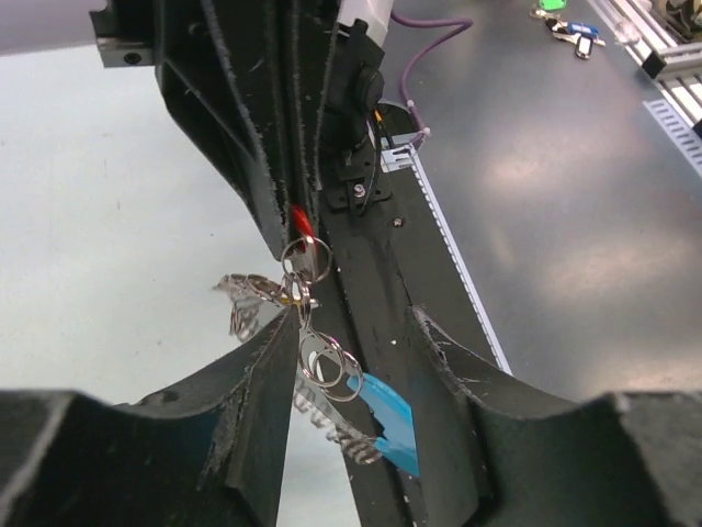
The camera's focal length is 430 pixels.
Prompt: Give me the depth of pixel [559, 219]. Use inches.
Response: 19

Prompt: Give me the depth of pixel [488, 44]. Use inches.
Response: 24

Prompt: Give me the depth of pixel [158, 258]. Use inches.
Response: 17

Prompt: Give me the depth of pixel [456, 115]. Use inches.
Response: 21

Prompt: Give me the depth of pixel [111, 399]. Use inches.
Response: 14

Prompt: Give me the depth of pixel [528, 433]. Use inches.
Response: 2

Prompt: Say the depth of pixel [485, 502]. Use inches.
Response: 3

